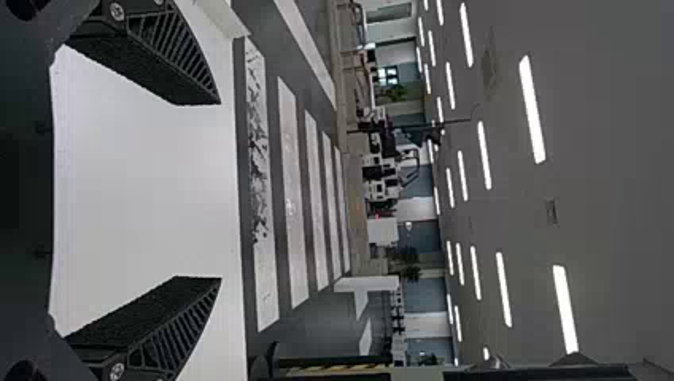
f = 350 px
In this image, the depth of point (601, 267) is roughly 2.91 m.
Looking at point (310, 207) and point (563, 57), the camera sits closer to point (563, 57).
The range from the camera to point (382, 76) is 13.67 m.
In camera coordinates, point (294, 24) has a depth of 4.32 m.
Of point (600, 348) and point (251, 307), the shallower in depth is point (251, 307).
